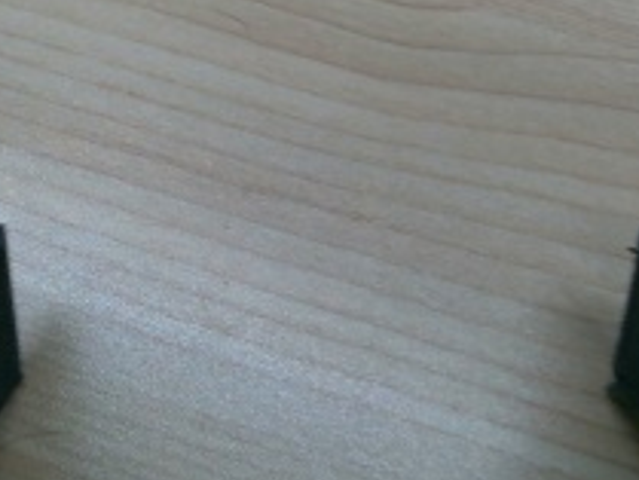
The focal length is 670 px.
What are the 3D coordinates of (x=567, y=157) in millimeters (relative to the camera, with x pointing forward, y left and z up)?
(119, -43, 14)

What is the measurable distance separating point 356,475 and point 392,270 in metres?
0.032

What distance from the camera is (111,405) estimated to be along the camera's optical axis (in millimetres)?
95

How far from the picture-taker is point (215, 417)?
3.78 inches

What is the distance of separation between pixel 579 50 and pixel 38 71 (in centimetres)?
10.2

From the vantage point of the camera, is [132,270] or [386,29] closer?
[132,270]

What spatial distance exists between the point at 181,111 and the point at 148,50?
0.051ft

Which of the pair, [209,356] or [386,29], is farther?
[386,29]

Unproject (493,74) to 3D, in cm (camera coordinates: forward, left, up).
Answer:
(12.5, -3.2, 3.1)

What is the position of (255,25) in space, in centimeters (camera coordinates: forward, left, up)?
(12.6, 1.3, 4.1)

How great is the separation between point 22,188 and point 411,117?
69 mm

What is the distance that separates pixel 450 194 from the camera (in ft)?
0.375

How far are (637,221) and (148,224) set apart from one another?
81 mm

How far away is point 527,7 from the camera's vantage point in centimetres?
13.3

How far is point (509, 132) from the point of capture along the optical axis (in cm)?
12.0

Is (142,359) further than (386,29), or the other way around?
(386,29)

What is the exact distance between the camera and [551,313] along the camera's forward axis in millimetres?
107

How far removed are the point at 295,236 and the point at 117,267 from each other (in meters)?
0.029

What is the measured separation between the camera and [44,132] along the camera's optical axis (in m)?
0.113

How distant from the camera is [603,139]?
12.1 cm

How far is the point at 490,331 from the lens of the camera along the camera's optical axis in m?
0.105
